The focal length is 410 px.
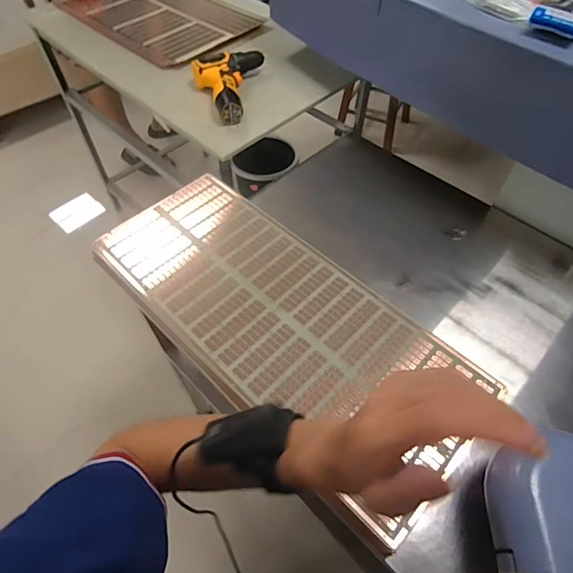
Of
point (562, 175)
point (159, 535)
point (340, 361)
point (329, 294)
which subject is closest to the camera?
point (159, 535)

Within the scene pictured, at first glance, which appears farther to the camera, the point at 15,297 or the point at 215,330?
the point at 15,297

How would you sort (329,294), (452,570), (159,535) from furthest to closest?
(329,294)
(452,570)
(159,535)

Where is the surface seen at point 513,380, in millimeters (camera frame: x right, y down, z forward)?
(321, 132, 577)

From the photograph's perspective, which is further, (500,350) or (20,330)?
(20,330)

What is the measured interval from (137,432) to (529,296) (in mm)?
613

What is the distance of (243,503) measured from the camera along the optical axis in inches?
38.46

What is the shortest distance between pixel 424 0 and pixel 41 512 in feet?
2.716

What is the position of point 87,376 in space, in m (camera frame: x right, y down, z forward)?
(-1.025, 0.462, 2.110)

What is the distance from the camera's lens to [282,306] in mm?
615

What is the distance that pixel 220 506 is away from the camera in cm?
96.6

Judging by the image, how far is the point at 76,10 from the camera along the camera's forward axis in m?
1.123

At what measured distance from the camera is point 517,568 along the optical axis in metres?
0.379

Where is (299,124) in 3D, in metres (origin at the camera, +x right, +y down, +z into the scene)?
(0.053, -0.653, 1.647)

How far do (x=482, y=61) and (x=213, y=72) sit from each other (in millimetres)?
537

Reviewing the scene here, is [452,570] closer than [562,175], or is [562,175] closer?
[452,570]

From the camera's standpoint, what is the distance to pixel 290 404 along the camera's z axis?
1.735ft

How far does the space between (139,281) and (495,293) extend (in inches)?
22.29

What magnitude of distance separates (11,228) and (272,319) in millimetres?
1682

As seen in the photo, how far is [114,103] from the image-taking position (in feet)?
5.567

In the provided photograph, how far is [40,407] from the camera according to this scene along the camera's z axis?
6.997 feet

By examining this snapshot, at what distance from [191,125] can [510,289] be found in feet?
2.187

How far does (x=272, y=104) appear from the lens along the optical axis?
2.848 feet
